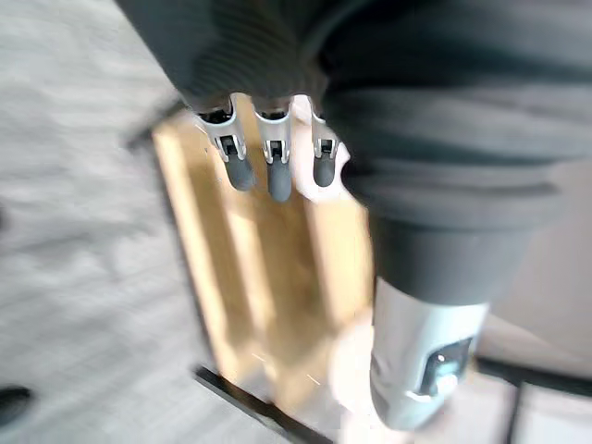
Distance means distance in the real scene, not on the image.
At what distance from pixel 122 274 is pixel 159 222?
0.403 feet

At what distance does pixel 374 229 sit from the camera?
66 mm

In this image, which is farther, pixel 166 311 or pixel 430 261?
pixel 166 311

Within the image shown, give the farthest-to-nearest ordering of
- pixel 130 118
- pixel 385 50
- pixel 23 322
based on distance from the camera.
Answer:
pixel 130 118 → pixel 23 322 → pixel 385 50

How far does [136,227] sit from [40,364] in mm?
270

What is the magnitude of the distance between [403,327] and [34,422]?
65.4 cm

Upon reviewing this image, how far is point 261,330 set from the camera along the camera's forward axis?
17.63 inches

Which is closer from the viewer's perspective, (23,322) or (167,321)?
(23,322)

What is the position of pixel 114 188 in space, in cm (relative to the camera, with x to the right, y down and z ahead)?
(-36.5, -7.8, 53.3)

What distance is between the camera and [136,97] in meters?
0.564

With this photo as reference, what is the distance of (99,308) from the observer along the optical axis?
509 millimetres

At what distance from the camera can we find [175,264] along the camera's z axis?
0.609 meters

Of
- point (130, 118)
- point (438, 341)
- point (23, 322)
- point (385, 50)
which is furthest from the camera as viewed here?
point (130, 118)

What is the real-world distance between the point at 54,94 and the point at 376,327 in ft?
2.137

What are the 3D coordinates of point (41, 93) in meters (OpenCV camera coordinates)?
(-0.443, -0.226, 0.461)

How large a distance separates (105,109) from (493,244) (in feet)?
2.194

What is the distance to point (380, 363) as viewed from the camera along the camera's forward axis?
9.1 cm

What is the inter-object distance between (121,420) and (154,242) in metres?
0.344

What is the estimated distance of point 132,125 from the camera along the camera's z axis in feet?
1.827

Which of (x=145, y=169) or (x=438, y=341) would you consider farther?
(x=145, y=169)

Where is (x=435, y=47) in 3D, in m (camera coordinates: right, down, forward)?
(0.020, -0.028, 0.043)

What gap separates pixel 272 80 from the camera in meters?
0.073

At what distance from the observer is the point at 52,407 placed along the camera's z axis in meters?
0.454
